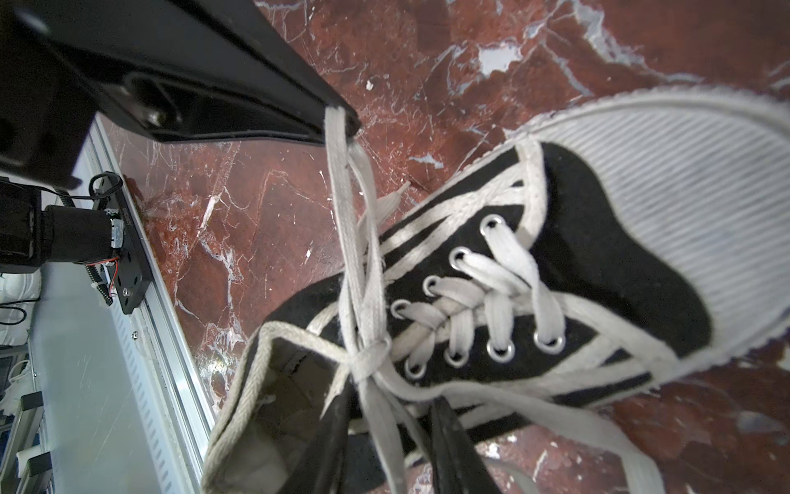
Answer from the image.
**How much do the fingers need to go left or right to get in line with the shoe near (588, 271)? Answer in a sentence.**
For the fingers to line up with the shoe near (588, 271), the hand should shift 6.7 cm right.

**In the gripper frame, how far must I translate up or down so I'm aligned with the shoe near (588, 271)? Answer in a sentence.**
Looking through the wrist camera, the vertical separation between the gripper's forward line and the shoe near (588, 271) is 4.1 cm up.

**Find the distance between the shoe near (588, 271) and the camera. Answer in a sentence.**
The distance between the camera and the shoe near (588, 271) comes out to 9.1 cm.

